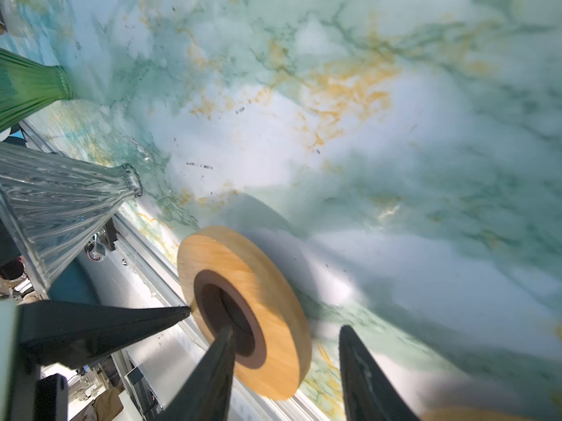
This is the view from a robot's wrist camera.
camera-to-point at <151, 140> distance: 6.9 inches.
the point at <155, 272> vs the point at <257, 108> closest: The point at <257, 108>.
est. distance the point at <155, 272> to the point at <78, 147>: 7.1 inches.
